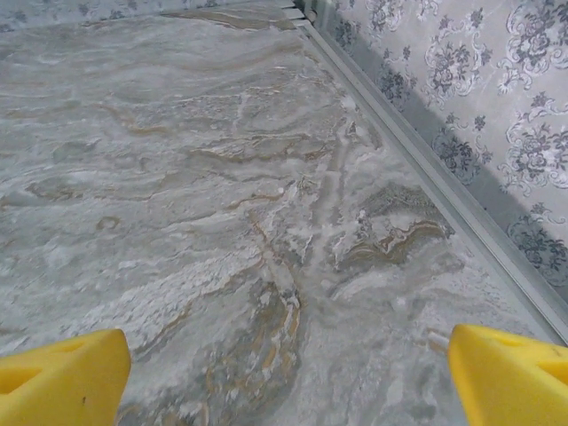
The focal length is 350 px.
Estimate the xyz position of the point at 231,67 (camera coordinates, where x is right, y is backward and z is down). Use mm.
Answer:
(-54, -346, -147)

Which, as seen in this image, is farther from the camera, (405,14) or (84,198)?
(405,14)

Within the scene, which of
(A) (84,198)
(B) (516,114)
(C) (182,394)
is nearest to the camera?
(C) (182,394)

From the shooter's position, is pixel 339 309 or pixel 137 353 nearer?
pixel 137 353

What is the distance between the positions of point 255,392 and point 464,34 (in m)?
0.32

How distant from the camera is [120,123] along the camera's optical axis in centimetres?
28.9

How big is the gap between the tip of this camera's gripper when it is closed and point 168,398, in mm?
125

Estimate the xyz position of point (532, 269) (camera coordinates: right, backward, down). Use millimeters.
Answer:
(183, -253, 41)

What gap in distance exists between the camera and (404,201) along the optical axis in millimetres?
269

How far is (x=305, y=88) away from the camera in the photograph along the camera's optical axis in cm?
33.6

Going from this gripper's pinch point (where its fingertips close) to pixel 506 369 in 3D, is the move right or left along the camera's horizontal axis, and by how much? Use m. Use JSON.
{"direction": "right", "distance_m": 0.045}

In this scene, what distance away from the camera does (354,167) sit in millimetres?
284

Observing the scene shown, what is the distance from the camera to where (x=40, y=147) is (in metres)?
0.27

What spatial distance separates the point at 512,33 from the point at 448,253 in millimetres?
174

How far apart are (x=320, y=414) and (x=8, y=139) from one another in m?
0.30

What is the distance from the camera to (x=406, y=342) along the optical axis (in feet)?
0.69

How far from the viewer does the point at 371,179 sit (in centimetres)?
27.8

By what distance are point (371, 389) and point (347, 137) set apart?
0.20m

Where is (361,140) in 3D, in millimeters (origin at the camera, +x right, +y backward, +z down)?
(67, -303, -64)

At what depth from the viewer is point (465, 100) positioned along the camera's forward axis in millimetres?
318

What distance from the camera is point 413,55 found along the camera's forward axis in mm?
360

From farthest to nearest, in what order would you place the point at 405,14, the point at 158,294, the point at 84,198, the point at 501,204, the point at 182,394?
the point at 405,14
the point at 501,204
the point at 84,198
the point at 158,294
the point at 182,394

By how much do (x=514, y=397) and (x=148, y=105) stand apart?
317 mm

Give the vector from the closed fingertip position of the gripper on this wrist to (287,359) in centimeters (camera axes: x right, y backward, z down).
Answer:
(0.0, -10.4, 4.8)

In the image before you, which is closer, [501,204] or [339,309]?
[339,309]

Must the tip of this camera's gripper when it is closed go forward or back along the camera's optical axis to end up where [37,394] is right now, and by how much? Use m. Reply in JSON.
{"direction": "back", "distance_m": 0.031}

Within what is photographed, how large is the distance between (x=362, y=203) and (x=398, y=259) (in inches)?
1.98
